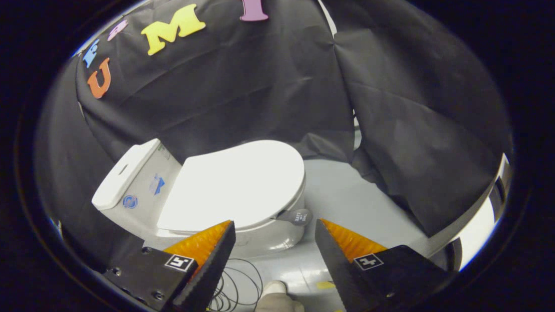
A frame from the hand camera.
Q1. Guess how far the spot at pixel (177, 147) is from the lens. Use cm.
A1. 102.3 cm or so.

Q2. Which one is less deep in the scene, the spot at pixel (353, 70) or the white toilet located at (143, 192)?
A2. I'd say the white toilet located at (143, 192).

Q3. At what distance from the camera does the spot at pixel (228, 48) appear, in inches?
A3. 26.6 in, roughly.

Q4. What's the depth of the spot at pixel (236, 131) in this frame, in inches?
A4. I'd estimate 41.8 in.

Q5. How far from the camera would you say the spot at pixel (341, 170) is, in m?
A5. About 0.972 m from the camera.

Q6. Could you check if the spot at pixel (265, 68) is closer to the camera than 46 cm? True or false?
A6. false

